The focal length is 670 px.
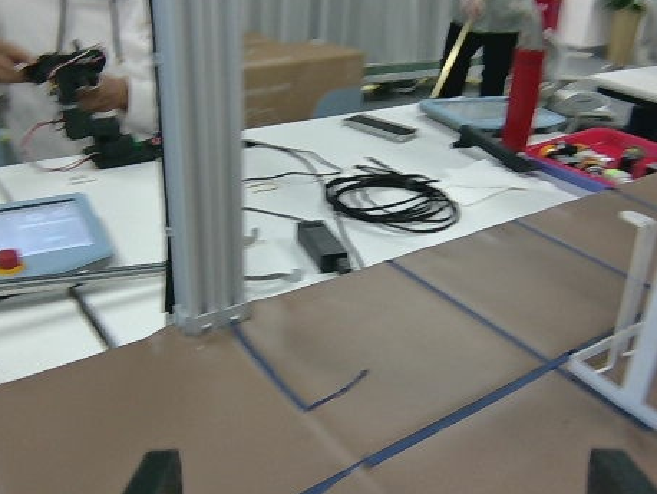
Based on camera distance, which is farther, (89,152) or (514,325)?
(89,152)

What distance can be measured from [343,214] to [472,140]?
30.6 cm

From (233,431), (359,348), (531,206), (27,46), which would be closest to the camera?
(233,431)

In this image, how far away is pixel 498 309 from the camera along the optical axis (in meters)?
0.613

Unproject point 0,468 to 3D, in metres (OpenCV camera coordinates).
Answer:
(-0.216, 0.146, 0.447)

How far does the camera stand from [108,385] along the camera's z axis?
0.510 meters

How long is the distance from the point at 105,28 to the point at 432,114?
55.6 centimetres

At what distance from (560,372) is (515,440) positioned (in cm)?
8.9

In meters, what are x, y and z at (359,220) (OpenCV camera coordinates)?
(0.041, -0.035, 0.876)

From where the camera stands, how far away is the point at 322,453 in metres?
0.473

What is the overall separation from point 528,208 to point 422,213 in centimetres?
15.5

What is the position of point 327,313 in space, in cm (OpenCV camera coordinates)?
(-0.1, 5.9, 59.3)

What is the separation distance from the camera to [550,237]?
71.9 cm

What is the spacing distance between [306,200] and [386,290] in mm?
311

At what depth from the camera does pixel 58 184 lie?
0.886 metres

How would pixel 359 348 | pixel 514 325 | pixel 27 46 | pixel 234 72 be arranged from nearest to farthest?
pixel 234 72 < pixel 359 348 < pixel 514 325 < pixel 27 46

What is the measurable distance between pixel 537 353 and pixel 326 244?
26.7cm

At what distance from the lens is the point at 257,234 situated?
83.5 centimetres

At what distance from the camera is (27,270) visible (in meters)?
0.722

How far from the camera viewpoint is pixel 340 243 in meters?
0.748

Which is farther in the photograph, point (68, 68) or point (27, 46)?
point (27, 46)

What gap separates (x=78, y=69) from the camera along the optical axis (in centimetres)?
89.4

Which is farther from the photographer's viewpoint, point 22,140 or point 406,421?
point 22,140
